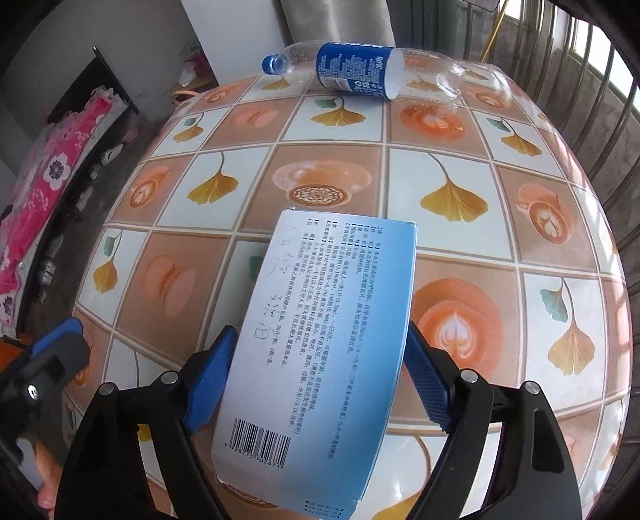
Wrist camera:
Depth-wise, which is further back, the point at (300,152) or the point at (375,196)?
the point at (300,152)
which is deeper the point at (213,400) or the point at (466,86)
the point at (466,86)
depth of the point at (345,466)
(Unit: cm)
approximately 6.2cm
